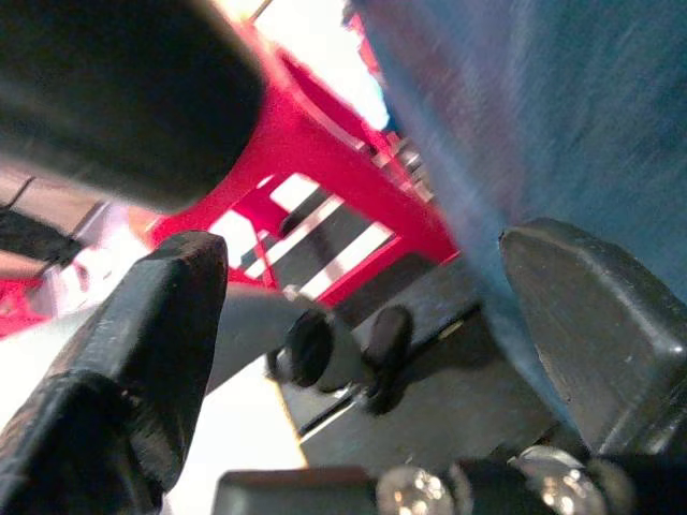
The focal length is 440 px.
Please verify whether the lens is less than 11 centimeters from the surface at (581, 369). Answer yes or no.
yes
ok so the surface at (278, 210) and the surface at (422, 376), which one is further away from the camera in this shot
the surface at (278, 210)
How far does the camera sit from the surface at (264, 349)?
approx. 39.5 centimeters
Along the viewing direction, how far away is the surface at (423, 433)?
approx. 68.6 centimeters
